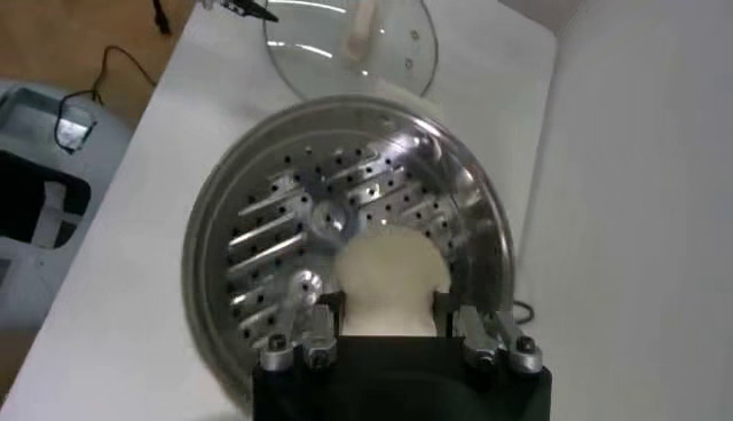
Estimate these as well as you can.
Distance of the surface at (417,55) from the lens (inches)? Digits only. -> 23.6
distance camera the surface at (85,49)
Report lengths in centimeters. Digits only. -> 100.8
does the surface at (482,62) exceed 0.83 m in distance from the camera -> no
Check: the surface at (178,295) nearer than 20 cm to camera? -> no
